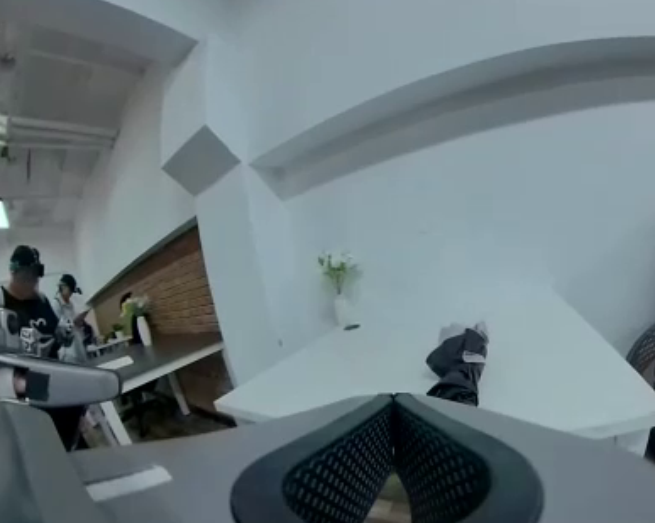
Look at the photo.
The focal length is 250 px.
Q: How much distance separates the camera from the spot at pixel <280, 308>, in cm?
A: The depth is 101.8 centimetres.
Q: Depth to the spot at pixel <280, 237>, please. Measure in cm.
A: It's about 109.6 centimetres away.
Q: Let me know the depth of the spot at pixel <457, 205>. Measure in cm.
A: Looks like 73.0 centimetres.
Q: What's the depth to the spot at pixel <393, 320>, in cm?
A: Roughly 85.2 centimetres.
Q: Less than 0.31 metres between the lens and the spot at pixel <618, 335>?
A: no
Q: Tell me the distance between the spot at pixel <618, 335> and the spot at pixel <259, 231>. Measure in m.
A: Just about 1.337 metres.
